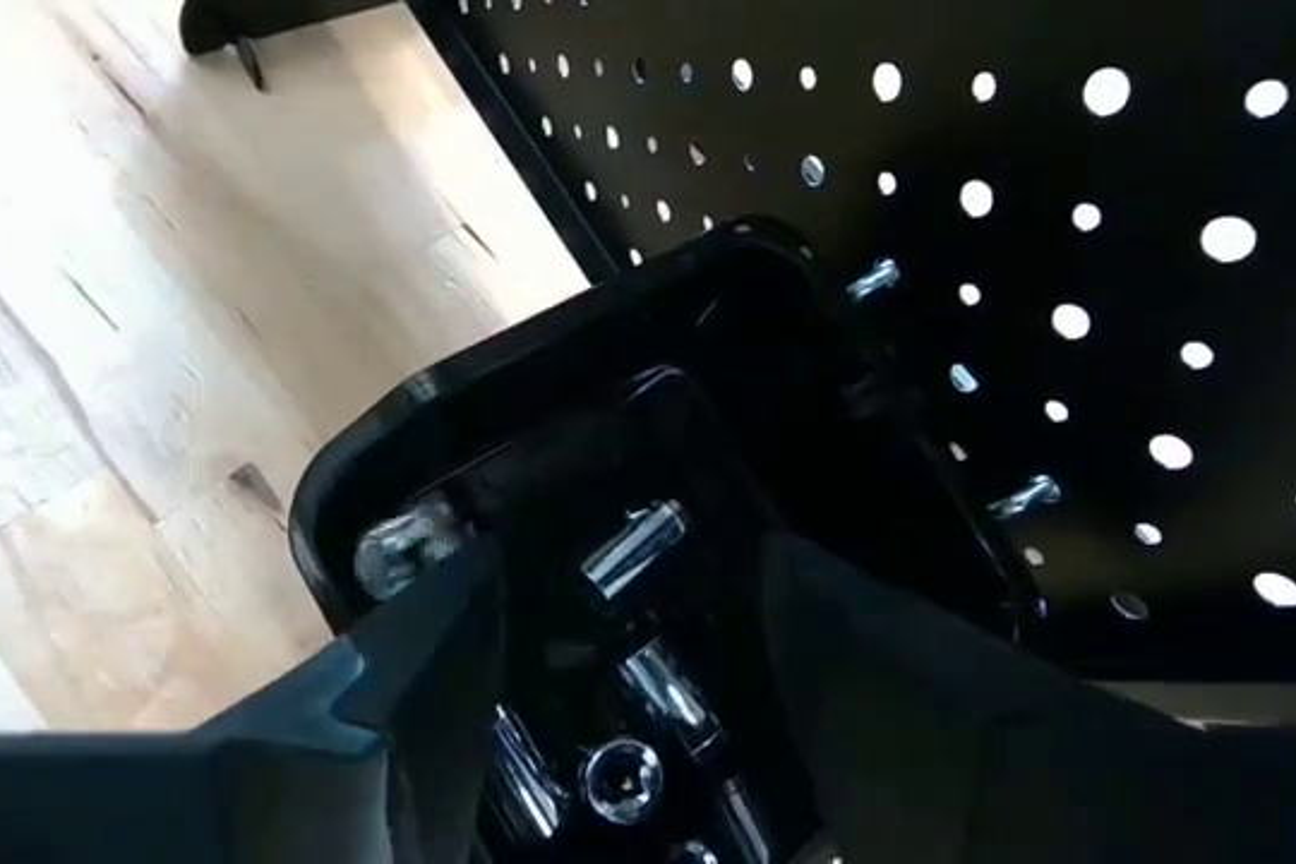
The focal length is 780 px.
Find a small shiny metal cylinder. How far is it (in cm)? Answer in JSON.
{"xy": [654, 531], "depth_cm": 17.1}
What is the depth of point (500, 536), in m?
0.152
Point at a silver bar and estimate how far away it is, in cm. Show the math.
Position in the image: (531, 800)
Edges: (493, 793), (543, 759)
Apparent size = sqrt((543 - 493)^2 + (793 - 759)^2) = 60 px
Physical size ≈ 1.1 cm
Distance from the camera = focal length * physical size / apparent size = 780 * 1.1 / 60 = 14.3 cm
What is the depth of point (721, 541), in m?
0.178
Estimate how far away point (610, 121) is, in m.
0.210
